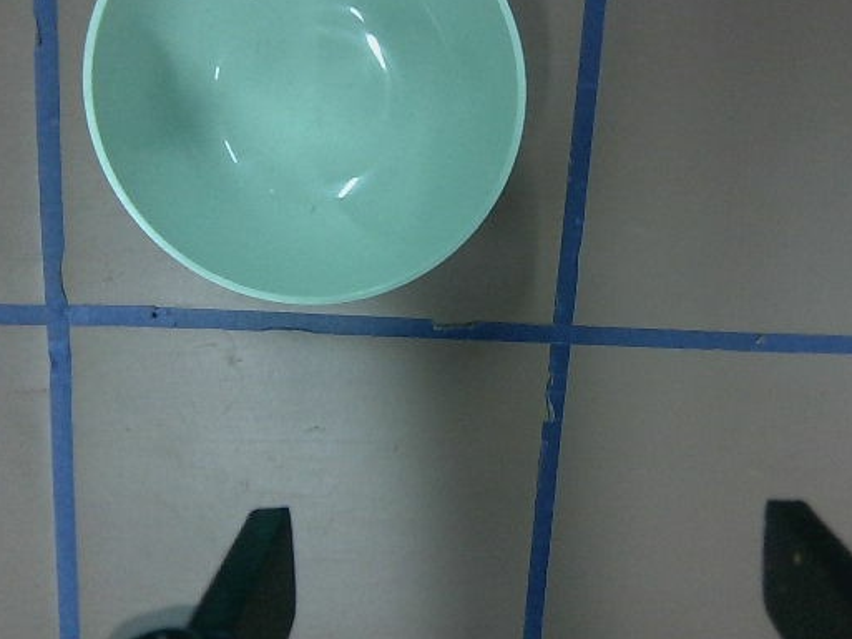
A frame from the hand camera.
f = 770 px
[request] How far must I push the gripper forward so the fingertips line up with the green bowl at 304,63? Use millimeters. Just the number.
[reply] 192
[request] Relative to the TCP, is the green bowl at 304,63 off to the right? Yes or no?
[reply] No.
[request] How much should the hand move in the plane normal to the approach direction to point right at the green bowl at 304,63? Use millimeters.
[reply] 83 left, then 116 up
